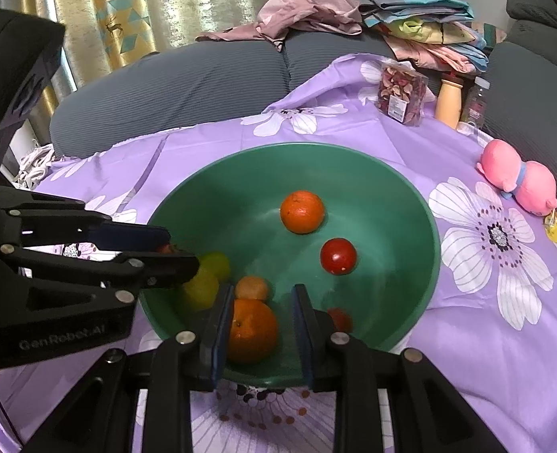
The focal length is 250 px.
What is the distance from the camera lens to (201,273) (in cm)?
16.5

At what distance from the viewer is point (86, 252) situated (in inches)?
9.30

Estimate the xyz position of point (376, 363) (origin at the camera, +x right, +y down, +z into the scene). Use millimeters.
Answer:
(33, 45, 68)

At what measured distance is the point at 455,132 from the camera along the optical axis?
419 millimetres

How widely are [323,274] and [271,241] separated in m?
0.061

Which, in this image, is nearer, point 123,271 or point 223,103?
point 123,271

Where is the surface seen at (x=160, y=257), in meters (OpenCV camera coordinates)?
(-0.059, 0.016, 0.113)

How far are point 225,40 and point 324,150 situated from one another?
0.498m

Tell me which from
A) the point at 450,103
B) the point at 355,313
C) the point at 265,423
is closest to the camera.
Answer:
the point at 265,423

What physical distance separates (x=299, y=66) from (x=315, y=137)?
0.833 ft

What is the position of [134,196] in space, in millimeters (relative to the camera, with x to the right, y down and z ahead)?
(-201, -43, 301)

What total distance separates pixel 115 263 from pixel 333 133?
374 millimetres

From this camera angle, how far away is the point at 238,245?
234 mm

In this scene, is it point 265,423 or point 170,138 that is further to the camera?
point 170,138

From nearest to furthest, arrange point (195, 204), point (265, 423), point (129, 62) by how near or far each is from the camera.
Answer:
1. point (265, 423)
2. point (195, 204)
3. point (129, 62)

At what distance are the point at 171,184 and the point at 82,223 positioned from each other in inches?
9.14

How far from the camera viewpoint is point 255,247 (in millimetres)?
234

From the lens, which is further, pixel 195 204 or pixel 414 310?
pixel 195 204

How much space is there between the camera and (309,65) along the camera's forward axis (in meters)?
0.471

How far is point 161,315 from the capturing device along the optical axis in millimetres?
123

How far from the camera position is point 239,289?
18.0 cm

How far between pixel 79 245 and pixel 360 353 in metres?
0.331

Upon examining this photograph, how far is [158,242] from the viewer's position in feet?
0.478
